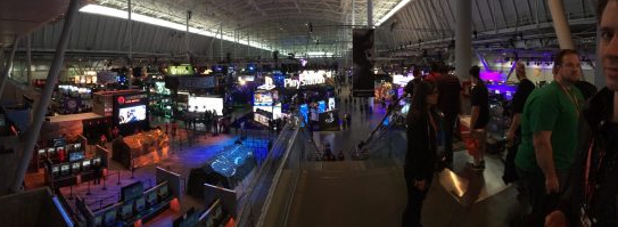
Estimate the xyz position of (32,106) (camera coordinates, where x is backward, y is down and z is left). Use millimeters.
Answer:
(-23381, -404, 16291)

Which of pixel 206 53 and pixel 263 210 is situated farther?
pixel 206 53

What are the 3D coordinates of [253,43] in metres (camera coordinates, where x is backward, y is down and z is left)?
(-69.08, -12.13, 9.74)

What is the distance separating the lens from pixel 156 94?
3451 cm

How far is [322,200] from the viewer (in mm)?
4350

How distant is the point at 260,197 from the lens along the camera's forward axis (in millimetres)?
3547

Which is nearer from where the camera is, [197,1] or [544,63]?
[544,63]

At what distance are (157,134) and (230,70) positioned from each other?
27.2 meters

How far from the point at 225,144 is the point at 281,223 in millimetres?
19757

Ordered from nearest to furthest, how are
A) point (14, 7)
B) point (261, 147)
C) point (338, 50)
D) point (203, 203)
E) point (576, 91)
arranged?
point (576, 91), point (14, 7), point (203, 203), point (261, 147), point (338, 50)

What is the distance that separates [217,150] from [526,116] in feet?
65.6

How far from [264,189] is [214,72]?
30804 millimetres

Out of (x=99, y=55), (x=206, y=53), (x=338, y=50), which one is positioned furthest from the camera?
(x=338, y=50)

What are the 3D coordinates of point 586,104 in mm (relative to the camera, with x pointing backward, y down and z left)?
(-1252, -29, -881)

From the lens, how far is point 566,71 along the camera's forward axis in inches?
101

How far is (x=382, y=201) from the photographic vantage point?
4257 mm

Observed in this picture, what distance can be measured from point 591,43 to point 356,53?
343 inches

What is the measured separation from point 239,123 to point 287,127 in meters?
20.8

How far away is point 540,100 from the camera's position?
8.15 feet

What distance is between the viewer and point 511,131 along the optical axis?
3726 mm

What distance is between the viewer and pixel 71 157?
16463 mm

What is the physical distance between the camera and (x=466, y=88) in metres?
8.99

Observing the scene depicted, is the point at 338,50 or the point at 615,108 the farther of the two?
the point at 338,50
